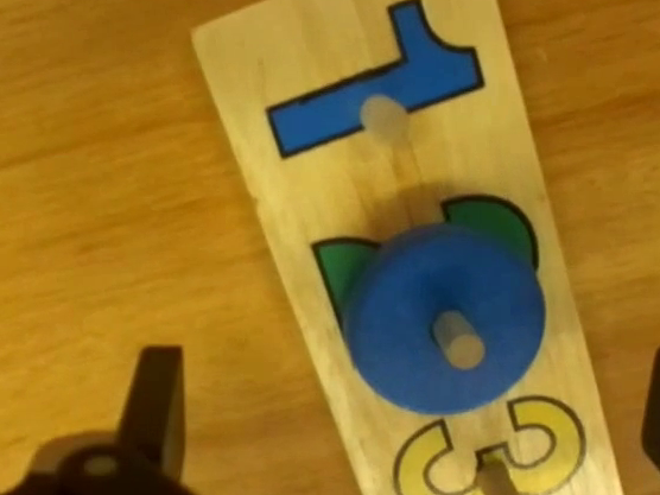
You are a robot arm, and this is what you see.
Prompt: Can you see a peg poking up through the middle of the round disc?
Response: Yes, a peg is poking up through the disc's centre.

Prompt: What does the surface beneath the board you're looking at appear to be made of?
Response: Wood, or something wood-grained

Prompt: the depth at the wooden number board at (311, 194)?
Response: 16.4 centimeters.

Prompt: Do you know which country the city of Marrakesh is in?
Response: Morocco

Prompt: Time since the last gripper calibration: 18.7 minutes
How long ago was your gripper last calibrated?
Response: Your gripper was last calibrated 18.7 minutes ago.

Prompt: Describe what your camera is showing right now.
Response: A light wooden board with painted numerals and pegs lies on a wood-grain surface, with a blue disc on one peg and dark gripper parts at the edges.

